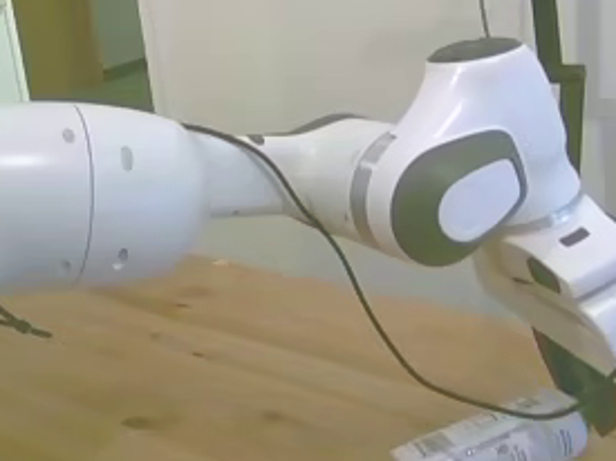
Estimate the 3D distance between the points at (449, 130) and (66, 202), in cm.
27.4
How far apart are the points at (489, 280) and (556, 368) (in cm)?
8.8
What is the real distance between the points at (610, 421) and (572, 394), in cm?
3.5
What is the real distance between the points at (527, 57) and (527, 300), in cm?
21.4
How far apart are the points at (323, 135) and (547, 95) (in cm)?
16.3
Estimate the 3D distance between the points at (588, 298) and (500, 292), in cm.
14.9
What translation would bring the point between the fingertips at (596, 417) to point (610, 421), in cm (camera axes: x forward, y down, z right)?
-2.1, -0.3, 0.2
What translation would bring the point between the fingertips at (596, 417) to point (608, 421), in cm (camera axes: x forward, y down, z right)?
-2.2, -0.3, -0.1
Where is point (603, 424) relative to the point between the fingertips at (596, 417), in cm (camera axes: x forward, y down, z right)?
-2.3, -0.2, -0.4
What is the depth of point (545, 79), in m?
0.628
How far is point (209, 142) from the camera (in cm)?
62.7
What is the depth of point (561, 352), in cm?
72.9
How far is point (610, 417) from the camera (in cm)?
71.5
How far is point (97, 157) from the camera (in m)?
0.473
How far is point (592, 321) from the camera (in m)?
0.607
